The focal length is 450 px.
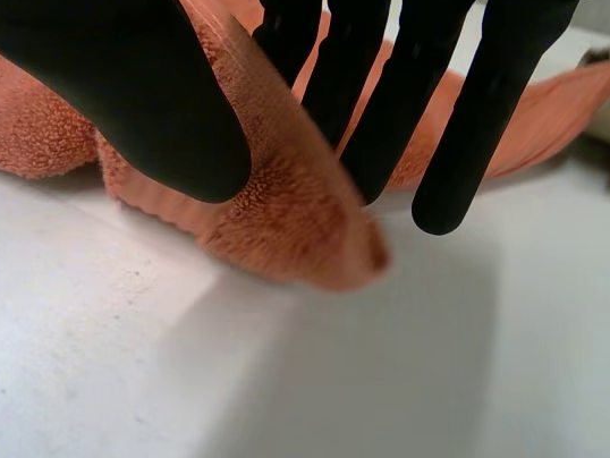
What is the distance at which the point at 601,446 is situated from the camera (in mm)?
140

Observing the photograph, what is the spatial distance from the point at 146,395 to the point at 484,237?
14.9cm

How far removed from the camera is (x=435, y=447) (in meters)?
0.132

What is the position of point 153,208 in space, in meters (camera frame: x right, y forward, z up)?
(-0.056, 0.166, 0.008)

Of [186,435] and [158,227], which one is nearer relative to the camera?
[186,435]

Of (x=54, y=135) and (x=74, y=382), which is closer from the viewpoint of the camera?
(x=74, y=382)

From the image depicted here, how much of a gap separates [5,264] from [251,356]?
0.091 meters

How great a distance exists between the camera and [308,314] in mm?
153

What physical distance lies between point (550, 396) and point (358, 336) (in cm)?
6.6

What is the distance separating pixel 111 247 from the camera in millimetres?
163

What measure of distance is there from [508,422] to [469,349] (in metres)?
0.025

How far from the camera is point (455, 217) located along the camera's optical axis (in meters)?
0.139

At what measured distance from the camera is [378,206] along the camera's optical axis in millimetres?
199

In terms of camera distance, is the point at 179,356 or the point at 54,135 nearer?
the point at 179,356

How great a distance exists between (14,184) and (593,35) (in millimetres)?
584

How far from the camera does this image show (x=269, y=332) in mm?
147

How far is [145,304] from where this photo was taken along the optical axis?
0.148m

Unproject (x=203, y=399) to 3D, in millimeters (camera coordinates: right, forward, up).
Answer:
(-30, 130, -50)

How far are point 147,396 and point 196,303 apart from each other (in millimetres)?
33

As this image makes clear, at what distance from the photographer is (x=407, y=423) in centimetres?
13.5

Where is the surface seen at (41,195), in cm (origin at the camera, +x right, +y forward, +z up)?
(-10.6, 17.6, 1.3)
